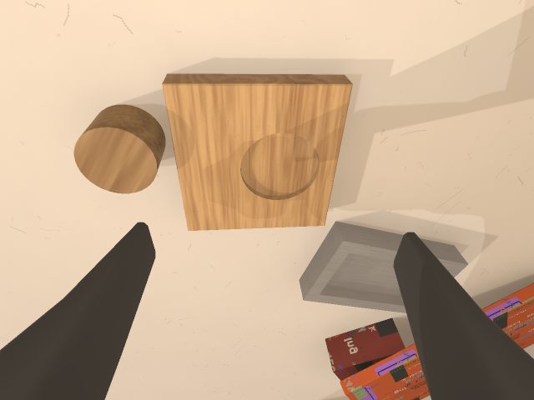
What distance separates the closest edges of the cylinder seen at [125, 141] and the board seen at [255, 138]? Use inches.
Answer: 0.2
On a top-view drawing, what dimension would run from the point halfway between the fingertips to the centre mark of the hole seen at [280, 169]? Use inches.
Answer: 0.4
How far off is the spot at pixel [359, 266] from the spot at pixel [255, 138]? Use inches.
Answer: 4.4
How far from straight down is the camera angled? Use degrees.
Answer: 39
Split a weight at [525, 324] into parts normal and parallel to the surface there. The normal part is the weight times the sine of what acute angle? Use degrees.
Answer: 80
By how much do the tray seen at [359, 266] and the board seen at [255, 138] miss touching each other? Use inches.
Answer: 0.5
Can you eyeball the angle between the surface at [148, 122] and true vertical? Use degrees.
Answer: 0
